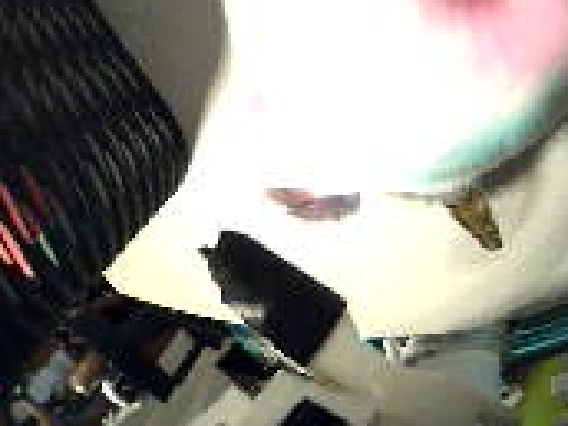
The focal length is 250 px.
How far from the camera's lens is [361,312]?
0.16 metres

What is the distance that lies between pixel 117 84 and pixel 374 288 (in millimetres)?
173

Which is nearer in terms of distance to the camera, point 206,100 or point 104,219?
point 104,219

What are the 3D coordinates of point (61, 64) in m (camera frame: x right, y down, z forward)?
(-0.089, -0.055, 0.063)

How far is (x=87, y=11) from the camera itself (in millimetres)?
76

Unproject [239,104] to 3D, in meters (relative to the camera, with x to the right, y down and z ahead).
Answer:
(-0.019, -0.047, 0.099)

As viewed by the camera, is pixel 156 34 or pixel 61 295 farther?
pixel 156 34

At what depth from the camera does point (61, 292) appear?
0.06 meters

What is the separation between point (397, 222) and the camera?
0.11 meters

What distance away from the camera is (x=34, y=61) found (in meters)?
0.05

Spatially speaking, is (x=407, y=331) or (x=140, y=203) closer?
(x=140, y=203)

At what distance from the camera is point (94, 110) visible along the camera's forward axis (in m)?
0.07

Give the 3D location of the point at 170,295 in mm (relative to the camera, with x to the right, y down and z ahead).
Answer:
(-122, 96, 258)

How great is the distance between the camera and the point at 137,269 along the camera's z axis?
254 millimetres

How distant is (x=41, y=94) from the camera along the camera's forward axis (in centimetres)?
5.6

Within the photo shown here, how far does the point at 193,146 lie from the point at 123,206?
0.05 metres

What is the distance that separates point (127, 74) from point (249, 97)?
0.206 feet

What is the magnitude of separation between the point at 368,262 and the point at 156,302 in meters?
0.27

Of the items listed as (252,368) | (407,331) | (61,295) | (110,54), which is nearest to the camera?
(61,295)

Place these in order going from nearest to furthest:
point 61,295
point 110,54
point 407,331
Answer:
point 61,295 → point 110,54 → point 407,331

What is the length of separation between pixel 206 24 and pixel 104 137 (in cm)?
6.3

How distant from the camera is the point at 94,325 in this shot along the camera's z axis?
65.4 centimetres

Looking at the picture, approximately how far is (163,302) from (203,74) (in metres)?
0.28
